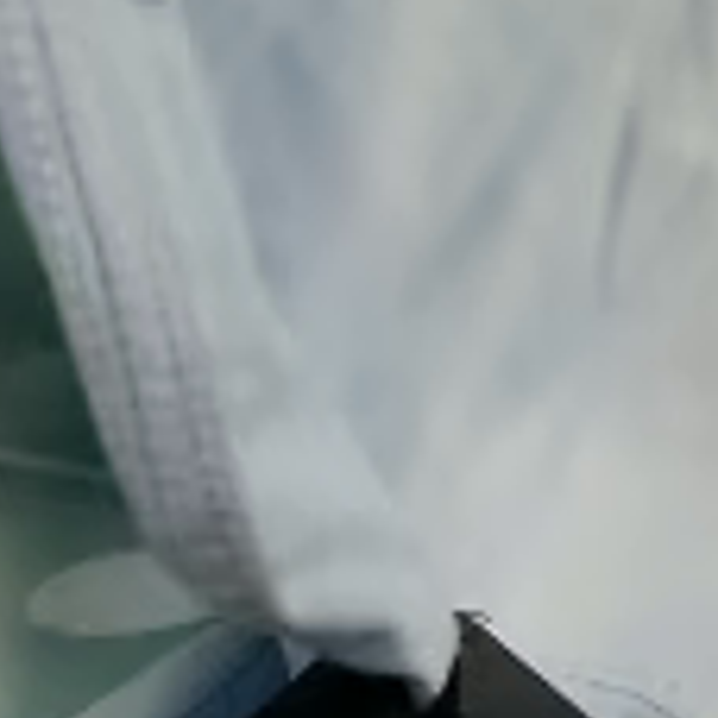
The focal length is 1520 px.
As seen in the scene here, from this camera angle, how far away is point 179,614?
0.196 metres

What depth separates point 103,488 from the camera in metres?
0.176

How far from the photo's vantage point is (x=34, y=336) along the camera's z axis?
15.9cm

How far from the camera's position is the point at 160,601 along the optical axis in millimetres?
192

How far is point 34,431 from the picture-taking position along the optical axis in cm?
16.5

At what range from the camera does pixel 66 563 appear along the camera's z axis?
17.8cm

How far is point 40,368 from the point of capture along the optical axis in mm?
161
